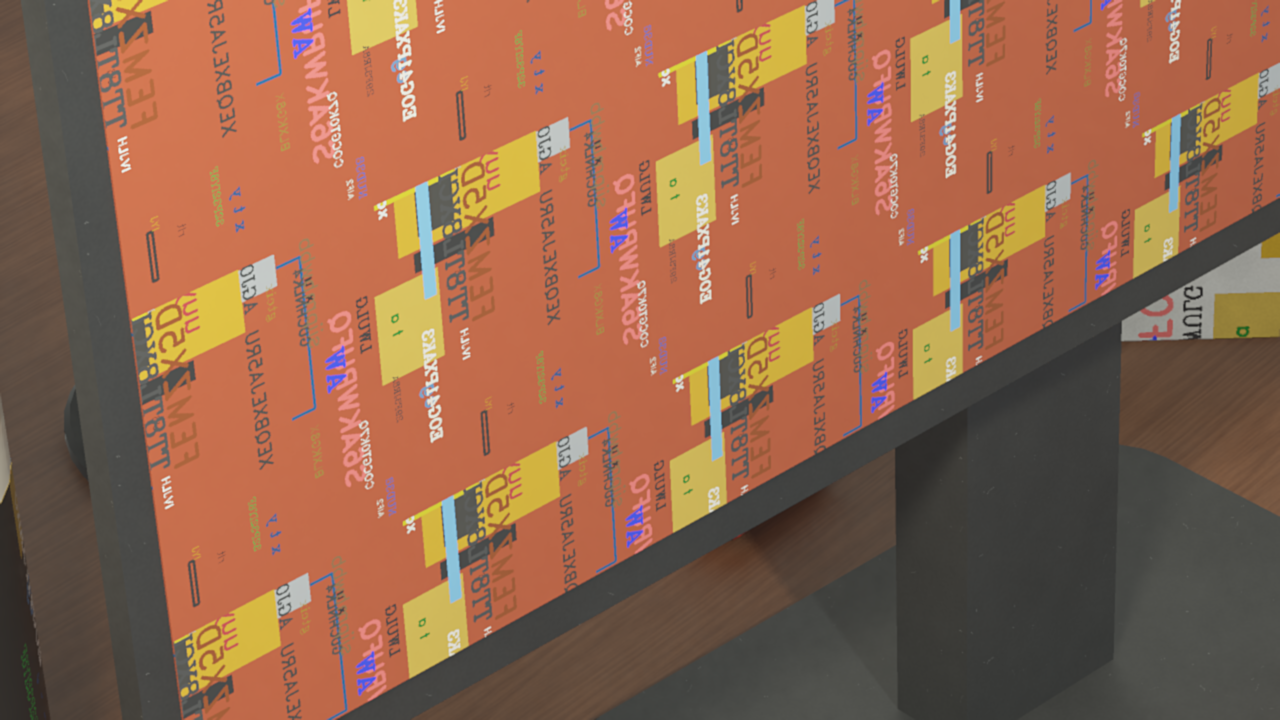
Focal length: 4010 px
The z-distance from the camera to point (497, 659) is 86.9 cm.
Comparing point (173, 391) with point (425, 715), the nearer to the camera is point (173, 391).
The camera is separated from point (826, 53) by 86.5 cm.
The distance between the lens and point (1126, 491) is 111.7 cm.
